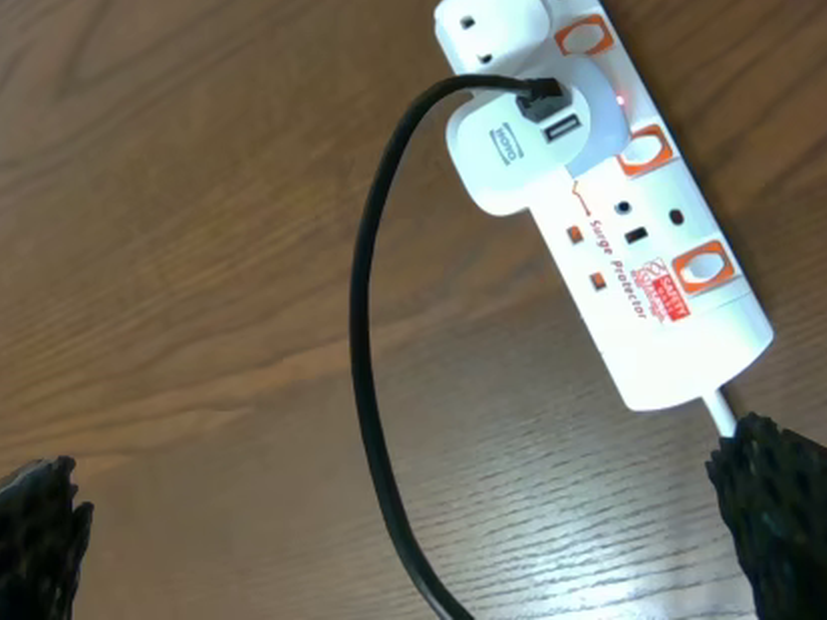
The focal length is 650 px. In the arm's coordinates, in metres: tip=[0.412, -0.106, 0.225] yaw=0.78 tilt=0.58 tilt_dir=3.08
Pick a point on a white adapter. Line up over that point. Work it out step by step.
White adapter: at (510, 159)
Where the gripper would land: (571, 326)
Offset right in the picture ≈ -0.017 m
Offset up in the picture ≈ 0.071 m
Picture right, in the arm's axes = (cos(yaw), sin(yaw)) = (cos(0.78), sin(0.78)) = (0.711, 0.703)
Picture up, in the arm's axes = (-sin(yaw), cos(yaw)) = (-0.703, 0.711)
Move = offset right * picture right + offset up * picture up = -0.017 * (0.711, 0.703) + 0.071 * (-0.703, 0.711) = (-0.062, 0.039) m
Goal = tip + move = (0.412, -0.106) + (-0.062, 0.039) = (0.350, -0.067) m
Distance to move = sqrt((-0.062)^2 + 0.039^2) = 0.073 m
Lined up already (within 0.02 m)? 0.073 >= 0.02, so no
